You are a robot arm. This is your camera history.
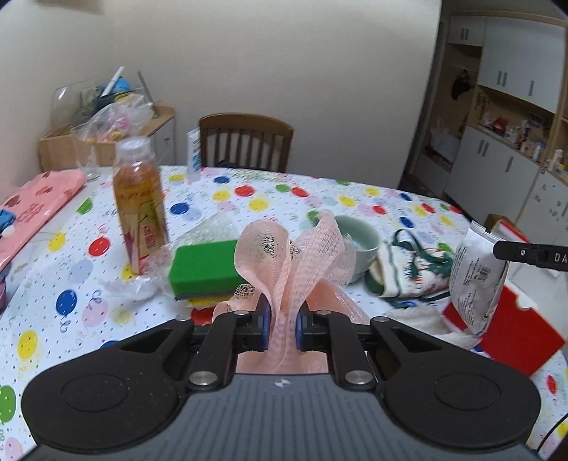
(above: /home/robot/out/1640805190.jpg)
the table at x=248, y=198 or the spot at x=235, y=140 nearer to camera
the table at x=248, y=198

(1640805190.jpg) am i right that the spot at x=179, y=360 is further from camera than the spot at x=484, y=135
no

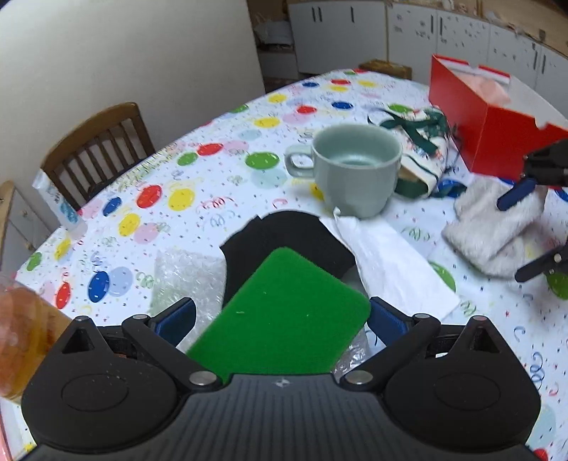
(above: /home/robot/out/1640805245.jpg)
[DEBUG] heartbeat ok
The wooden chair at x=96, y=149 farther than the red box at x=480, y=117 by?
0.58 m

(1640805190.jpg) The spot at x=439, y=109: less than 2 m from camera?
no

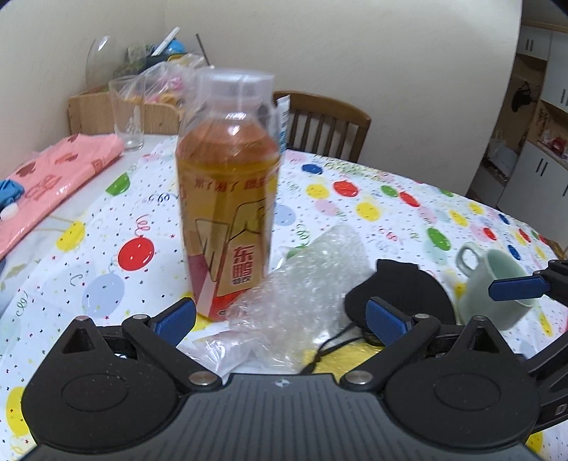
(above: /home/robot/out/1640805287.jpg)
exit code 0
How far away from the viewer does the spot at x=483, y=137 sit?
1.00 m

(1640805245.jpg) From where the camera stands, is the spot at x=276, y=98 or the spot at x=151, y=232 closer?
the spot at x=151, y=232

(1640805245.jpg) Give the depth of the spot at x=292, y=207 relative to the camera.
0.30 m

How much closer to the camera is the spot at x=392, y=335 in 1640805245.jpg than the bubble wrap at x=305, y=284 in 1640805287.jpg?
0.10 m

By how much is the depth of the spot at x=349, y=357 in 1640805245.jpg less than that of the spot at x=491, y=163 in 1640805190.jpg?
1.60 m

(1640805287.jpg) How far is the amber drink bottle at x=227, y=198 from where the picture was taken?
0.14 m

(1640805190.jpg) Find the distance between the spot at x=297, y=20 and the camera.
0.92 m

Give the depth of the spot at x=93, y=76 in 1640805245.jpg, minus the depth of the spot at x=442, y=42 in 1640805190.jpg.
-1.36 m

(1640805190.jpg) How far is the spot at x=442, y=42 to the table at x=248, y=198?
3.26 m

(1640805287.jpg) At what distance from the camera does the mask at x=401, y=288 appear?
0.22 m

